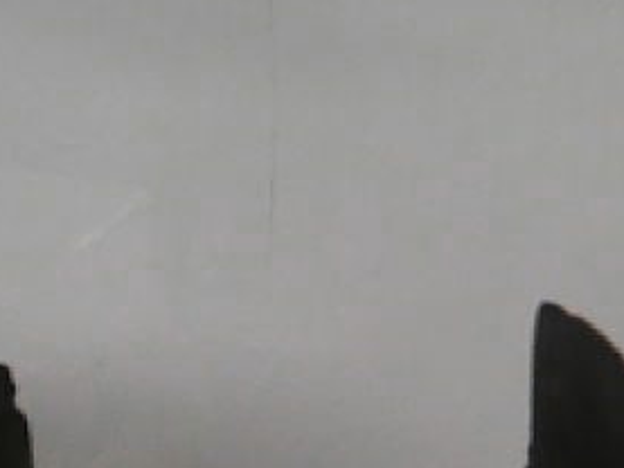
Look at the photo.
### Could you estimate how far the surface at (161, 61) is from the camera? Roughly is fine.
roughly 31 cm

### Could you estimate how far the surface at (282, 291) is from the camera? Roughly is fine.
roughly 35 cm

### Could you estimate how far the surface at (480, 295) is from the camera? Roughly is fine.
roughly 35 cm

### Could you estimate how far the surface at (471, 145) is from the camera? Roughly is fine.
roughly 32 cm

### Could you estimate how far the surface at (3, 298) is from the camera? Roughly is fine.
roughly 35 cm

